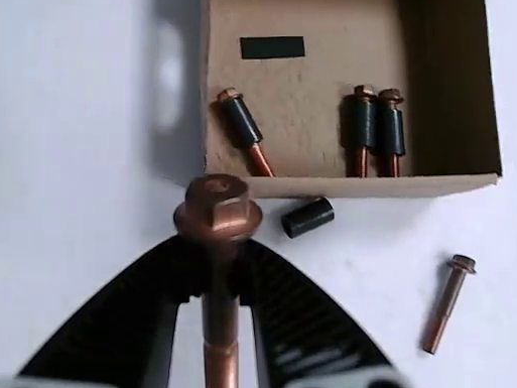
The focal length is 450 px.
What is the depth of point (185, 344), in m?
0.298
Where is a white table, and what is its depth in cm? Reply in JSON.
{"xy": [36, 141], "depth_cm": 31.3}
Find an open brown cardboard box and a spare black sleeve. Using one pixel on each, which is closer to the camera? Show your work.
Open brown cardboard box: at (350, 183), depth ≈ 27.5 cm
Spare black sleeve: at (307, 217), depth ≈ 31.3 cm
Compare the depths: 27.5 < 31.3
Closer to the camera: open brown cardboard box
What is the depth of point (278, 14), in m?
0.358
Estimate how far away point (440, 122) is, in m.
0.351
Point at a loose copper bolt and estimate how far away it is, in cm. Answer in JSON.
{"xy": [445, 302], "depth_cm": 32.2}
